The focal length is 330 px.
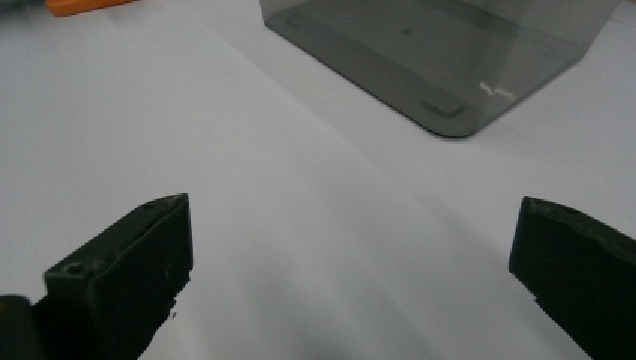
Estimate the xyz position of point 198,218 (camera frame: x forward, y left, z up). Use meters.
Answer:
(0.170, 0.062, -0.020)

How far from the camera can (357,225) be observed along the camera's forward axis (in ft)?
0.530

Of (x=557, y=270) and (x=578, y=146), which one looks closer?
(x=557, y=270)

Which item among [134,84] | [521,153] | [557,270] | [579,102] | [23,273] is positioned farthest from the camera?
[134,84]

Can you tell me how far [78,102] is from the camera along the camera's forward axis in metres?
0.246

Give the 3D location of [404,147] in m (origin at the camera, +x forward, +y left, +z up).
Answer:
(0.193, -0.051, 0.019)

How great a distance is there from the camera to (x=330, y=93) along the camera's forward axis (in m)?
0.230

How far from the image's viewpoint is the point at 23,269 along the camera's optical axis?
158mm

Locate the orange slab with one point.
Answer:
[81, 5]

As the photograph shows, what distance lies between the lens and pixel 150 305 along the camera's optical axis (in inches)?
2.64

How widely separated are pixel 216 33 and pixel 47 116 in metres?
0.151

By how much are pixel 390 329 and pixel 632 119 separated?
20.0 cm

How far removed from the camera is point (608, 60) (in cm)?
23.6

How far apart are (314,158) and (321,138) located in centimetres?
1.7

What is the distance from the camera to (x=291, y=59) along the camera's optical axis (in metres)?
0.262

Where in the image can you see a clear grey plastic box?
(450, 51)

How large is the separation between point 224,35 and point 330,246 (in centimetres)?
23.6

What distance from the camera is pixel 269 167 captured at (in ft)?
0.622

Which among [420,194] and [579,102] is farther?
[579,102]
